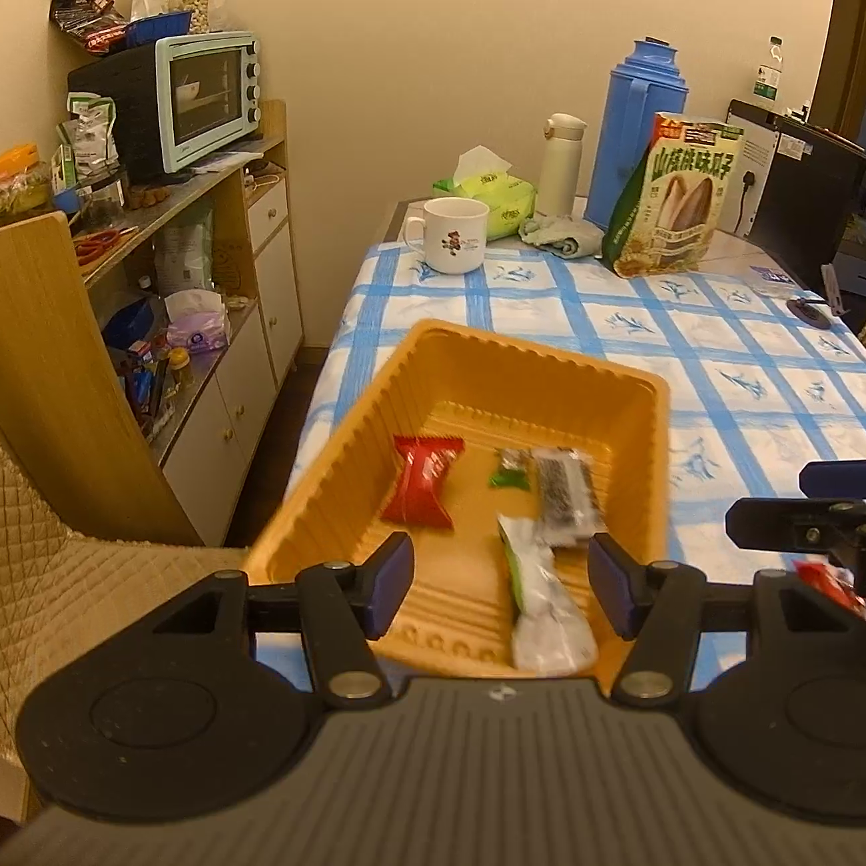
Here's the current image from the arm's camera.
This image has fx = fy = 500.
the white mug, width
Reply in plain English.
Something like 8.1 cm.
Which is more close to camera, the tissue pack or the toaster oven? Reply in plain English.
The nearer one is the tissue pack.
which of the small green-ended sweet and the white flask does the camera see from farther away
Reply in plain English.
Probably the white flask.
